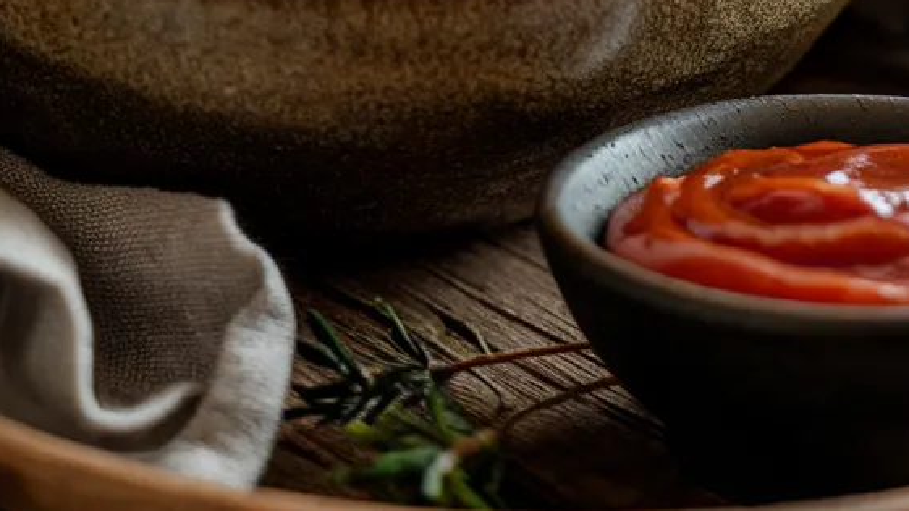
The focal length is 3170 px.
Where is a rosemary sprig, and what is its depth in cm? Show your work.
Pixel: (413, 413)
Opposite edges: (298, 385), (612, 382)
Apparent size = sqrt((612 - 298)^2 + (385 - 382)^2) = 314 px
Physical size ≈ 4.0 cm
Distance = focal length * physical size / apparent size = 3170 * 4.0 / 314 = 40.4 cm
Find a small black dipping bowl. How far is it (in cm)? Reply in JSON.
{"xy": [838, 354], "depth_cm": 36.8}
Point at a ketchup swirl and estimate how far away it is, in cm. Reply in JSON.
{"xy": [858, 227], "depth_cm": 38.4}
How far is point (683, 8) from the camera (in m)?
0.43
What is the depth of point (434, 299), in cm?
44.8
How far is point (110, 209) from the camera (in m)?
0.43
